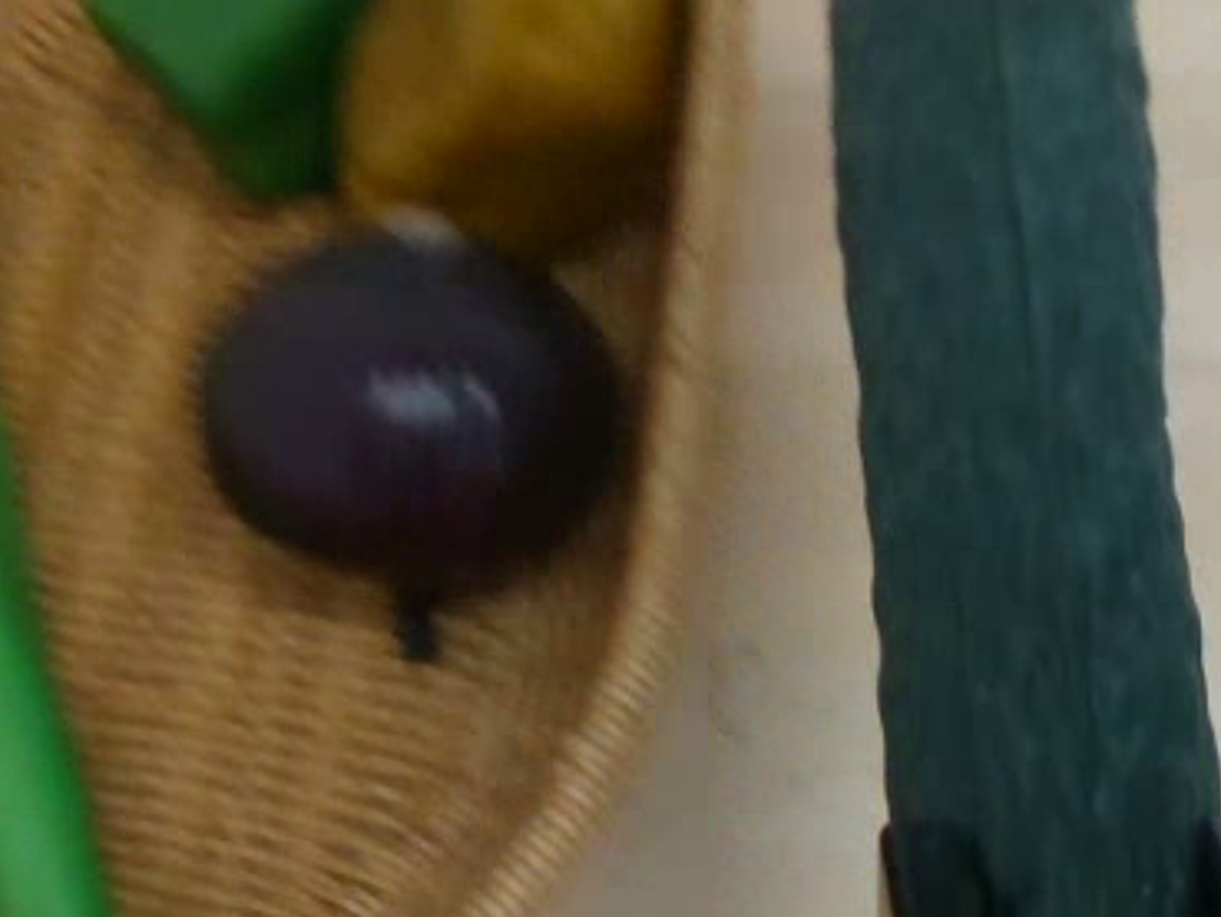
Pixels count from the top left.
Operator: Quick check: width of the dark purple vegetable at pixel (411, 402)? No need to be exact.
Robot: roughly 7 centimetres
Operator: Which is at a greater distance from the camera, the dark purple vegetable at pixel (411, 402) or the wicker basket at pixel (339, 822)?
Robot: the wicker basket
